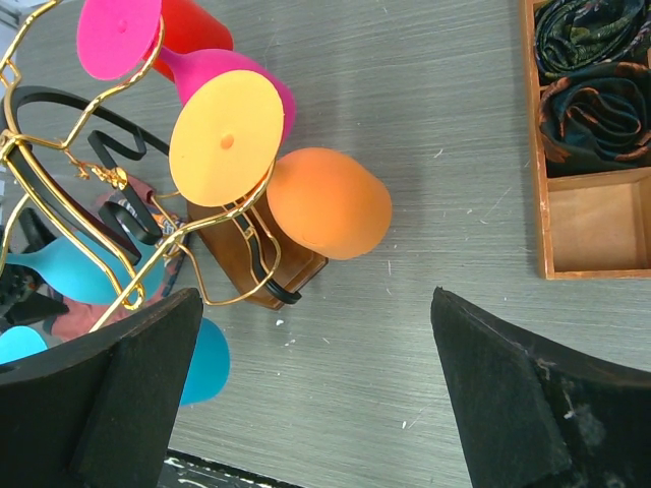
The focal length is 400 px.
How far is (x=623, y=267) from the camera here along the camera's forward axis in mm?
365

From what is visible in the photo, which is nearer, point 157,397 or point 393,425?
point 157,397

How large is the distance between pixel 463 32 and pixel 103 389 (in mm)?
487

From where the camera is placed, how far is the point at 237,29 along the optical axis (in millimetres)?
550

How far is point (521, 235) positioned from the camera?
1.315 ft

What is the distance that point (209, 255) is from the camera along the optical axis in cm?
54.3

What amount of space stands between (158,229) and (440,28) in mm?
374

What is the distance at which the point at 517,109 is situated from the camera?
16.13 inches

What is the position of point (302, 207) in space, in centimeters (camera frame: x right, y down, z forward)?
(-1.2, -2.7, 26.7)

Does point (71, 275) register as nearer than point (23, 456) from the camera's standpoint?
No

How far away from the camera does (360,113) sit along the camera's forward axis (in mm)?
474

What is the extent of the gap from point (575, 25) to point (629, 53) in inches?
2.05

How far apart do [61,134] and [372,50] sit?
1.789ft

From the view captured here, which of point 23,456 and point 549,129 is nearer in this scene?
point 23,456

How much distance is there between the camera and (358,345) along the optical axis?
1.500ft

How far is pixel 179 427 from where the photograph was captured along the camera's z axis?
54.4 centimetres

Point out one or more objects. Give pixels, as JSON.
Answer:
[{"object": "gold wire rack", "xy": [273, 258]}]

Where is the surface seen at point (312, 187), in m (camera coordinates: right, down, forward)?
(-0.005, -0.040, 0.264)
